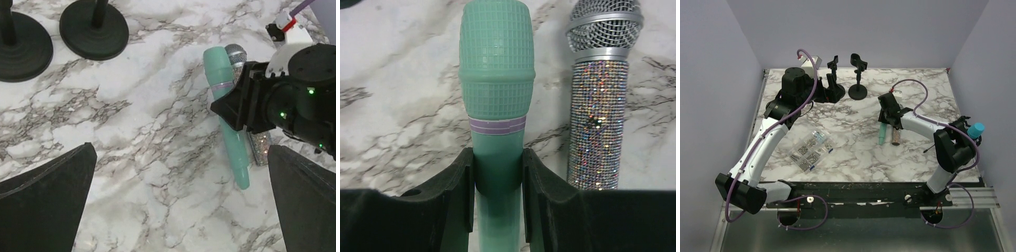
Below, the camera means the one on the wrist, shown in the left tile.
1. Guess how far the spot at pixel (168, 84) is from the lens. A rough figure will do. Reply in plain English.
The range from the camera to the spot at pixel (168, 84) is 21 inches.
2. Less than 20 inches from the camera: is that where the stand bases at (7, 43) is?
Yep
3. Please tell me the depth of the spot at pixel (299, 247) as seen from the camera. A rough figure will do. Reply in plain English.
The spot at pixel (299, 247) lies at roughly 4 inches from the camera.
